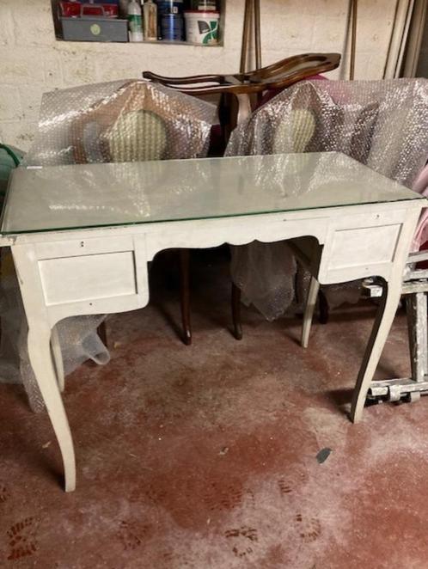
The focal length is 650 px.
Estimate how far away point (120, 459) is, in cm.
216.0
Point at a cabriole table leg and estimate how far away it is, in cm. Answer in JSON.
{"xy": [52, 397], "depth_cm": 190.9}
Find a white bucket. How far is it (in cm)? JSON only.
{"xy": [202, 27], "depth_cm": 320.2}
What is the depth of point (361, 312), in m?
2.924
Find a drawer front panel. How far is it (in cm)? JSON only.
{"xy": [88, 277], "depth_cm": 179.8}
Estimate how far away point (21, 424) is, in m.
2.274
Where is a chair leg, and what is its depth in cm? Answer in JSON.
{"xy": [185, 295], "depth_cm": 261.3}
